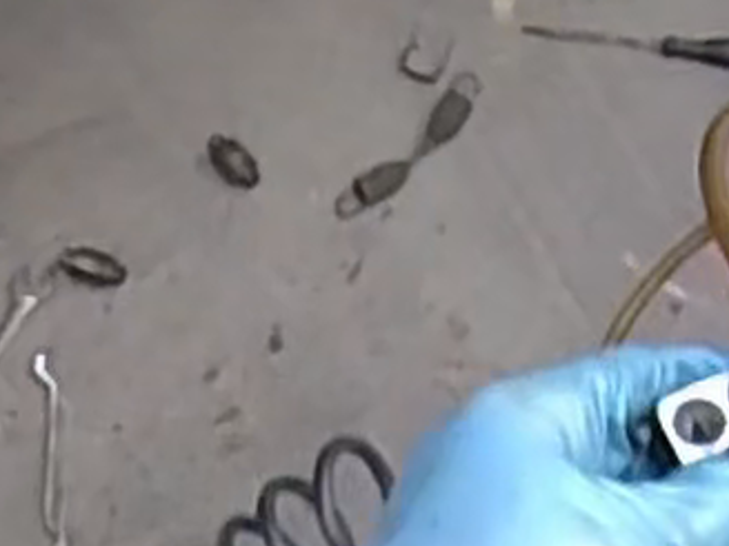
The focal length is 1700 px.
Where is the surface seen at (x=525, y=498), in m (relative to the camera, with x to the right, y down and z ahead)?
(0.035, 0.049, 0.373)

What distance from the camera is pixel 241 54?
1.631 metres

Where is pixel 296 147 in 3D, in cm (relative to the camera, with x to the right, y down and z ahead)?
(-6.3, -11.7, 157.4)

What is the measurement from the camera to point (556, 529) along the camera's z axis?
37.0cm

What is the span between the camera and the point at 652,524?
0.376 m

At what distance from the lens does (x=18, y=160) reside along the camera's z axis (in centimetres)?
159.0

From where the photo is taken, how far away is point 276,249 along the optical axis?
5.012 ft

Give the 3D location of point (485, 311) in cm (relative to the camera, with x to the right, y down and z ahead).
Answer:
(10.6, 3.4, 148.4)

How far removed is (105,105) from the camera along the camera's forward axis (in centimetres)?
161.4

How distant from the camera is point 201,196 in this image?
1555 millimetres

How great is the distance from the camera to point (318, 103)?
5.242 feet

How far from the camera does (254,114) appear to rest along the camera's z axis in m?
1.595

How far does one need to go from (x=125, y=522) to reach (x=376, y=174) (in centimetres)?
38.6

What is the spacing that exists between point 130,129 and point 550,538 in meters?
1.269
